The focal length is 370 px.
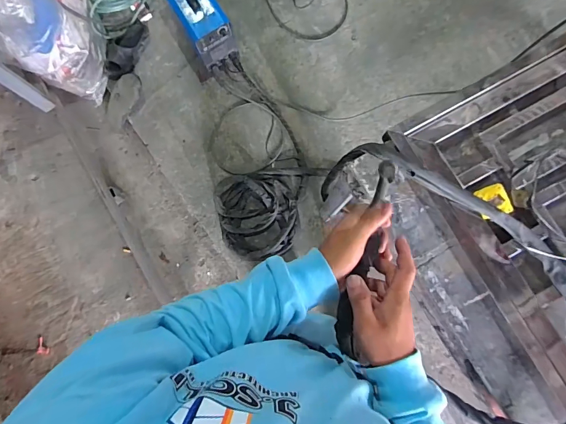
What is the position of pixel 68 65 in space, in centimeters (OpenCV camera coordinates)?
(-87.0, -59.5, 144.7)

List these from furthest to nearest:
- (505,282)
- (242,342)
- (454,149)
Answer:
(454,149) → (505,282) → (242,342)

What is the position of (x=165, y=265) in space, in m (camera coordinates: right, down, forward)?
(-0.487, 0.223, 1.505)

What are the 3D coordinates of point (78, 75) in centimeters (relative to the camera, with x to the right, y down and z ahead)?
(-86.6, -57.9, 151.1)

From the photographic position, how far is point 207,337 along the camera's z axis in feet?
1.359

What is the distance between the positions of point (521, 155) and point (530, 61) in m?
0.177

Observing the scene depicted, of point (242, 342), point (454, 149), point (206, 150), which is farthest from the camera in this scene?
point (206, 150)

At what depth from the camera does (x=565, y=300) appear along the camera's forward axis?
71.6 centimetres

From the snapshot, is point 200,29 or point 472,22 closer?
point 200,29

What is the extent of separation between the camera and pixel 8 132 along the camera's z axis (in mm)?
1677

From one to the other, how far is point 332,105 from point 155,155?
78.5 cm

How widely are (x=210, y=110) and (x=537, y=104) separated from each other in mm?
1160

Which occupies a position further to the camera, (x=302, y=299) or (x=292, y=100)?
(x=292, y=100)

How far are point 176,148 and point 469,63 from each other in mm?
1253

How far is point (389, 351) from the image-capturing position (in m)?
0.435

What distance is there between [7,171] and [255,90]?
1182mm

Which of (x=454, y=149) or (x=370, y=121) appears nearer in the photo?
(x=454, y=149)

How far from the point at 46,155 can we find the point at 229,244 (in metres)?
0.970

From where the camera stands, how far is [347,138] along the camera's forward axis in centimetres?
156.9

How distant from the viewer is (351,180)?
801 millimetres

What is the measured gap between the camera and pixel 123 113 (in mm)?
1575

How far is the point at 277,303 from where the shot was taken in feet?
1.461

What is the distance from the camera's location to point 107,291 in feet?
5.007
